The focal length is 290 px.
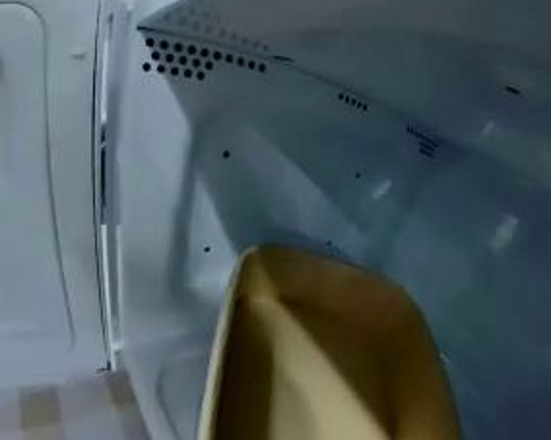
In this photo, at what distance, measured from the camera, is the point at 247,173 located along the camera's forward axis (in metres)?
0.176

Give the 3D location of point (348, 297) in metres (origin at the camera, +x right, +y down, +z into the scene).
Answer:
(0.051, 0.051, 0.197)

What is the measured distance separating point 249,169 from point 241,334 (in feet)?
0.311

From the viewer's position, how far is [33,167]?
0.368 ft

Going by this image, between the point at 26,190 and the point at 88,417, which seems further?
the point at 88,417

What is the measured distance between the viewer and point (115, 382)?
17.5 centimetres

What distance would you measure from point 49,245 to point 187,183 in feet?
0.264

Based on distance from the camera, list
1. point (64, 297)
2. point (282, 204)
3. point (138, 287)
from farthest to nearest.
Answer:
point (282, 204), point (138, 287), point (64, 297)

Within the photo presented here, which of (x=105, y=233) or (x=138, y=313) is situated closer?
(x=105, y=233)

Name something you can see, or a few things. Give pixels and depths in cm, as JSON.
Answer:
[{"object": "container", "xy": [344, 386], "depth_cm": 15.5}]

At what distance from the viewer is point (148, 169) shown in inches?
5.65

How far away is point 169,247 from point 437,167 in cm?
24.2

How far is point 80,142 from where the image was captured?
0.121 meters

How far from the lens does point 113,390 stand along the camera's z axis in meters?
0.170

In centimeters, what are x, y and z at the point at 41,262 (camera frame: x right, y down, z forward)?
(-12.3, 1.5, 12.6)

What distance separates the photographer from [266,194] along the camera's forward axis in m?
0.191

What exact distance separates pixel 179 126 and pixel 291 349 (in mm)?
135

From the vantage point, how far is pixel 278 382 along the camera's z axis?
0.460ft
